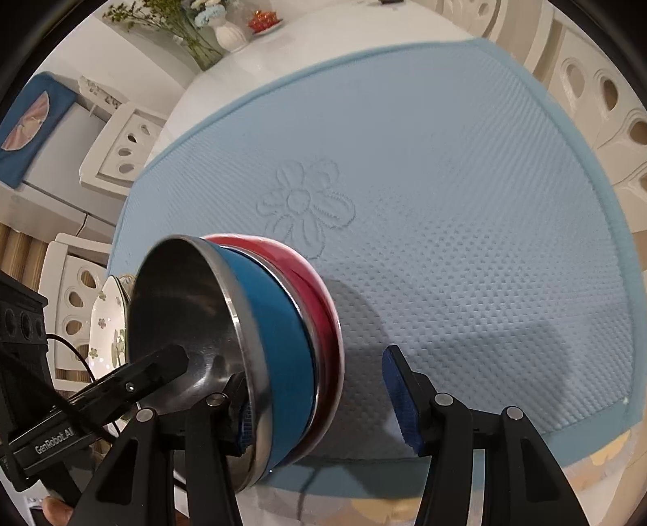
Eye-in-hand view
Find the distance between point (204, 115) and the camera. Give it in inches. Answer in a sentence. Looking through the camera, point (204, 115) is about 15.8 in away.
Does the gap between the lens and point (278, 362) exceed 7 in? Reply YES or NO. NO.
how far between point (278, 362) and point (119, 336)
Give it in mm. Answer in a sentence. The actual distance between point (278, 362) and point (119, 336) is close to 331 mm.
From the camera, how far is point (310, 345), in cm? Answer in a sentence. The range from the camera to point (310, 345) is 8.2 cm.
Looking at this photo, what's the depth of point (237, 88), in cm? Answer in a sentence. Relative to the camera, point (237, 88) sits at a depth of 39.1 cm.
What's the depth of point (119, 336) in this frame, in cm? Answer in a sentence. Along the camera's viewing axis, point (119, 336) is 24.9 cm out.
